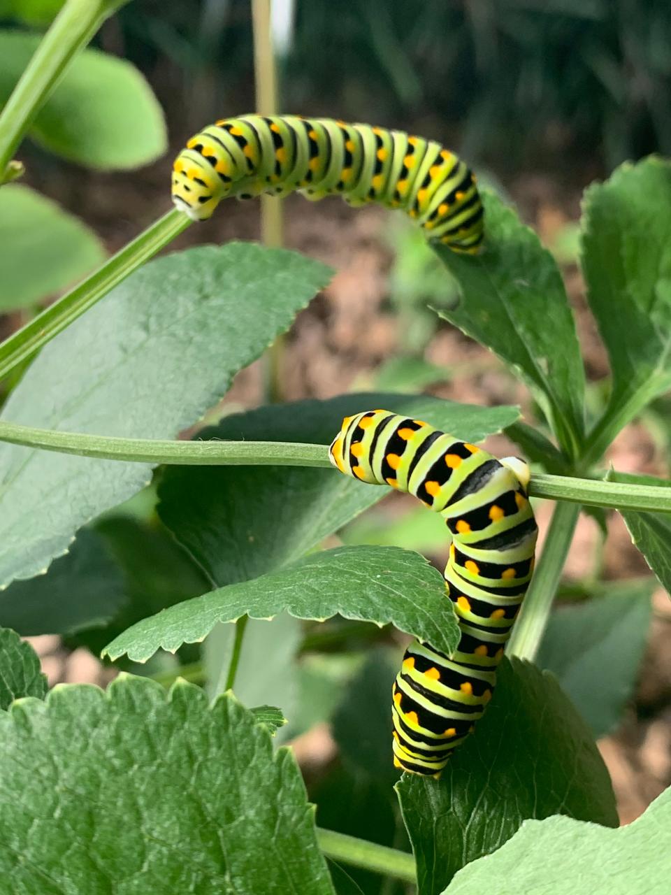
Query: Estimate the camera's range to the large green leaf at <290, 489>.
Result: 0.145 m
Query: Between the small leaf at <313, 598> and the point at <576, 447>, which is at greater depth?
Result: the point at <576, 447>
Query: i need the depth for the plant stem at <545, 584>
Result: 0.142 m
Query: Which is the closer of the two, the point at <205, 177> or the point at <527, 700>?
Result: the point at <527, 700>
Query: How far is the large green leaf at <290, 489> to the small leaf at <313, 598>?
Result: 0.034 m
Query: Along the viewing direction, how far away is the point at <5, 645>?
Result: 0.124 m
